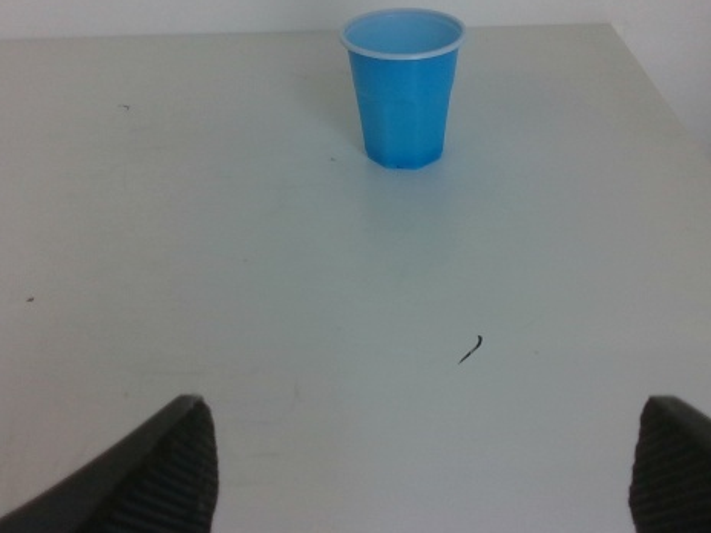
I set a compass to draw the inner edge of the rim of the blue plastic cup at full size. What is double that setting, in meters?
0.063m.
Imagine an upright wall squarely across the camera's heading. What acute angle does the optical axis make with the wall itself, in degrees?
51 deg.
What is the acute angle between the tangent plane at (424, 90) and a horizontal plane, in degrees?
77 deg.
